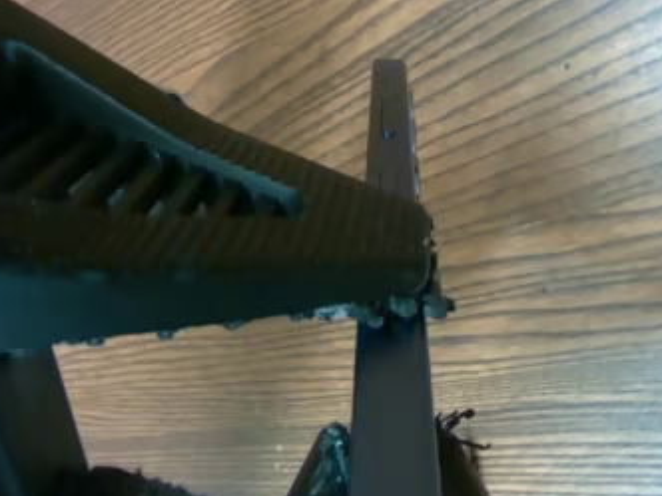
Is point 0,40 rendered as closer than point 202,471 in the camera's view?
Yes

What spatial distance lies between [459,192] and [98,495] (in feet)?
0.587

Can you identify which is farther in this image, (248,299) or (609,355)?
(609,355)

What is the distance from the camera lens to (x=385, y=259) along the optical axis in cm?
7.0

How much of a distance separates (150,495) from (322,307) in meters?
0.098

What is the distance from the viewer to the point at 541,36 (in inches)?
9.45

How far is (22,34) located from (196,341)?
299 mm

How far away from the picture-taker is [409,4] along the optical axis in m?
0.271

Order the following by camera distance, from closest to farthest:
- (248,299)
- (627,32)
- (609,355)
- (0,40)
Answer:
(248,299), (0,40), (627,32), (609,355)

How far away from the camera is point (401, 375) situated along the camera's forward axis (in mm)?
79

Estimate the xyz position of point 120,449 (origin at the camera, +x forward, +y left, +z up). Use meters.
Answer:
(0.436, 0.132, -0.128)

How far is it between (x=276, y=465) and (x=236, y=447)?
2.9cm

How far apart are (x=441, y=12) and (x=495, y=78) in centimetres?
3.7

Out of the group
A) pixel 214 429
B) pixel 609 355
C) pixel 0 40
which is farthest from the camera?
pixel 214 429

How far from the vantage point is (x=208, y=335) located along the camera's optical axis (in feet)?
1.221

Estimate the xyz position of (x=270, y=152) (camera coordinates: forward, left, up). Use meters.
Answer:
(0.085, 0.007, 0.012)

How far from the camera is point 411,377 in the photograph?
7.9 cm

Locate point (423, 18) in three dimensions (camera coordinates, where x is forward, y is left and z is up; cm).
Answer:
(26.8, -4.0, 9.7)

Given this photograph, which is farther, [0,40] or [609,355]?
[609,355]

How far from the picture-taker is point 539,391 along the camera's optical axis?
0.862ft

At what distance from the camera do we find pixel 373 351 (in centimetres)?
8.2

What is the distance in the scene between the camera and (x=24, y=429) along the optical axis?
0.132 meters
